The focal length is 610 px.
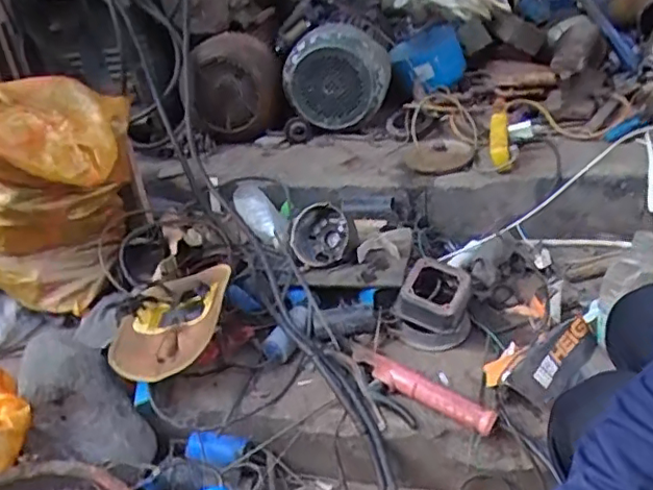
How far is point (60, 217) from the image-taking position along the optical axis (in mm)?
1229

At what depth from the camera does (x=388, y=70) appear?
1.524 metres

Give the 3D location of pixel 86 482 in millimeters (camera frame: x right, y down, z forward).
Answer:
(-369, 365, 944)

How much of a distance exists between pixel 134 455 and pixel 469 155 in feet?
2.892

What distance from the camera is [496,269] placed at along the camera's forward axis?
120.1 cm

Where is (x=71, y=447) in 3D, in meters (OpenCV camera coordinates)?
(-0.425, 0.337, 1.020)

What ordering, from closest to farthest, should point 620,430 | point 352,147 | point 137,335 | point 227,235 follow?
point 620,430
point 137,335
point 227,235
point 352,147

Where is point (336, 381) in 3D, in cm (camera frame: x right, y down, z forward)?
(1.7, 22.6, 102.2)

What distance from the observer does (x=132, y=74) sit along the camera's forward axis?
170.3cm

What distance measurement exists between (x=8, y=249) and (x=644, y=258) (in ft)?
3.845

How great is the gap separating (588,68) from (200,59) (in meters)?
0.947

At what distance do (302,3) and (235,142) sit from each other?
0.399 meters

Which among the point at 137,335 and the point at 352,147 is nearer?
the point at 137,335

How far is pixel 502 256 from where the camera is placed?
1.224 metres

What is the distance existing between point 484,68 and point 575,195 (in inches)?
21.00

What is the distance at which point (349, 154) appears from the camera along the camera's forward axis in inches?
57.97

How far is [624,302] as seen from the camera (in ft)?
2.402

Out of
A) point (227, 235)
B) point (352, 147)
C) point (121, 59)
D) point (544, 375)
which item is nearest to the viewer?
point (544, 375)

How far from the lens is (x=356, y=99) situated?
1.499 metres

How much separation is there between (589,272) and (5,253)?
1178 millimetres

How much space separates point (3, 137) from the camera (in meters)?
1.139

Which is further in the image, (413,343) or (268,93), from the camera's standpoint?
(268,93)

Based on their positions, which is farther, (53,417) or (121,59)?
(121,59)
